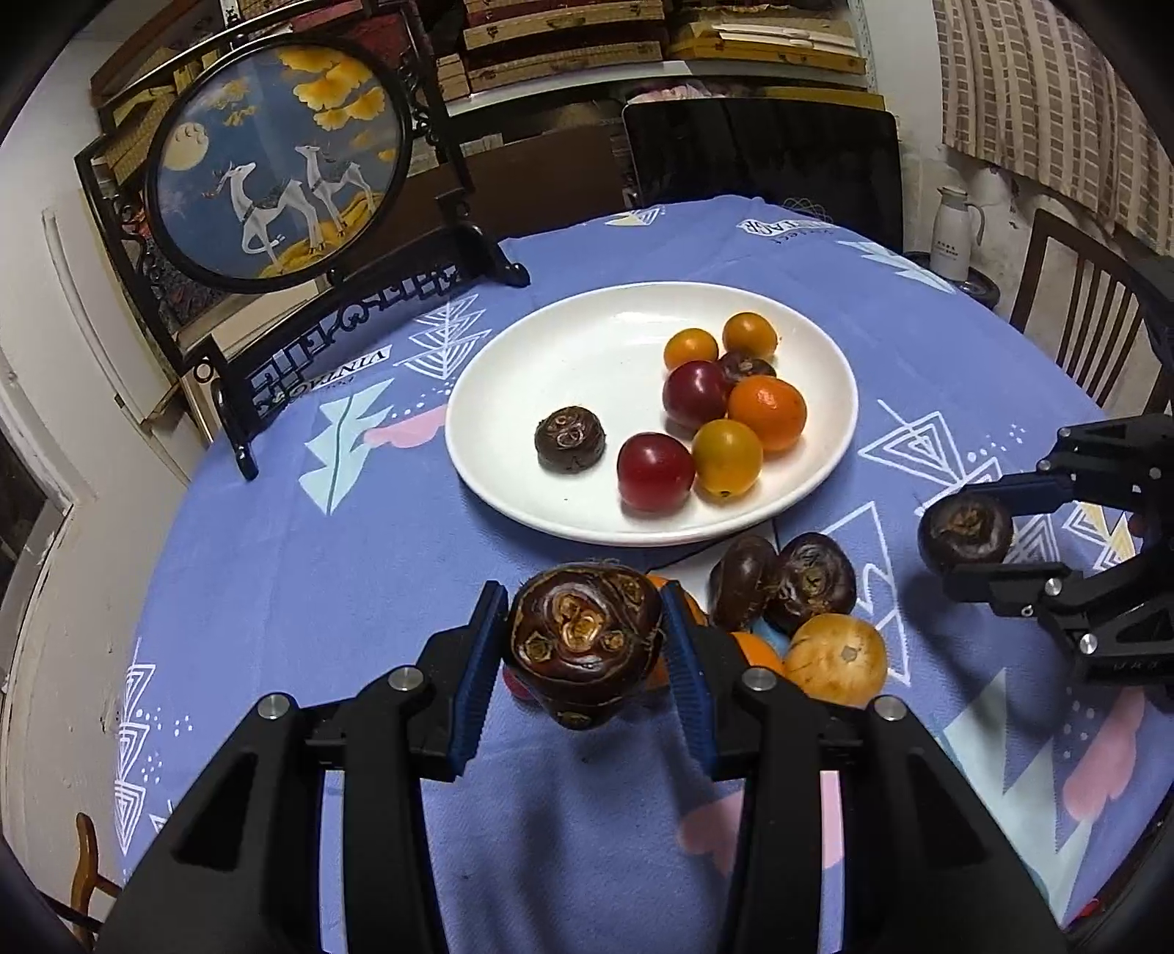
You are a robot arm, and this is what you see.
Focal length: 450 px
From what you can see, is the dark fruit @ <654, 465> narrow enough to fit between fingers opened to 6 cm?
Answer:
Yes
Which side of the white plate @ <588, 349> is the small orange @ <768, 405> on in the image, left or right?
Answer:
Right
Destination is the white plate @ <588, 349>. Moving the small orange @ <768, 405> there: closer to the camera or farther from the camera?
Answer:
Farther
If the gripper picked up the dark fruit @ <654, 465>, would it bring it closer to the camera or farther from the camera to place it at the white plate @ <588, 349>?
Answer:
Farther
